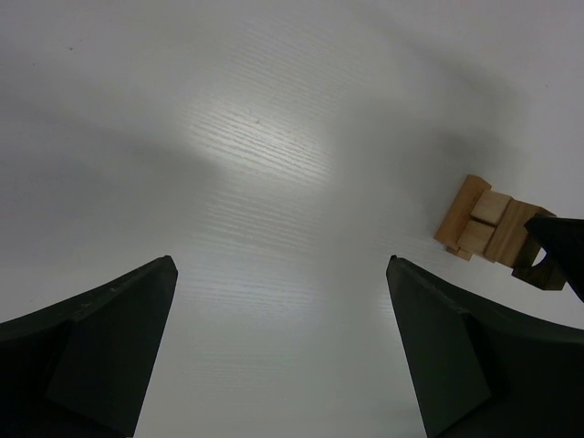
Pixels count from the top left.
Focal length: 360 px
(1) does the surface at 453,77 exceed 60 centimetres in distance from the camera
(yes/no)
Solution: no
(2) When you look at this picture and think about how far things are from the camera, which would you say is nearer, the surface at 171,75 or the surface at 286,195?
Solution: the surface at 171,75
(3) Along the viewing direction, how far away is the surface at 197,331? Report lengths in centimetres.
Solution: 28.8 centimetres
(4) I want the depth gap: how far behind the surface at 193,249 is the surface at 352,226? Report lengths in centimetres.
Solution: 5.5 centimetres
(5) Estimate the real-world distance between the surface at 197,331 and the surface at 453,77. Report lengths in centimetres.
Solution: 31.1 centimetres
